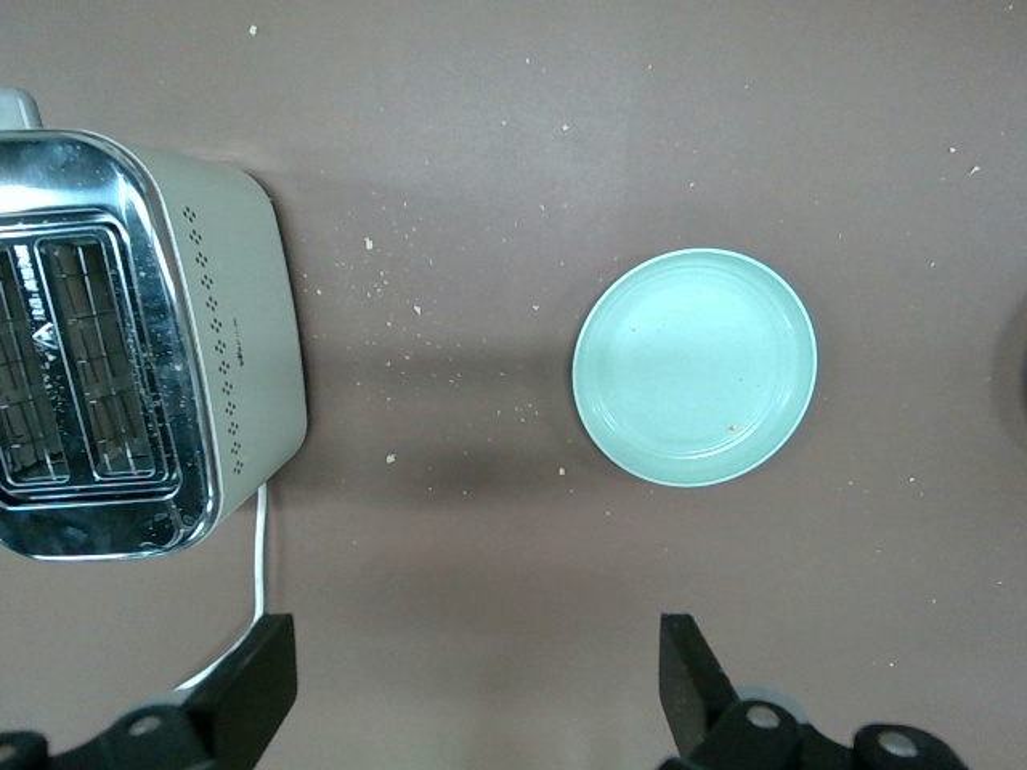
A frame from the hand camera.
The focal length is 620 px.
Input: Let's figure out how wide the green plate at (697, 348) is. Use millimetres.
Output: 200
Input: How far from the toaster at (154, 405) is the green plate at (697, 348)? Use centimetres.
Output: 39.7
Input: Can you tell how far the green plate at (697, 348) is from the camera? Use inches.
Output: 20.5
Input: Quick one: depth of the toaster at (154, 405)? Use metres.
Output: 0.352
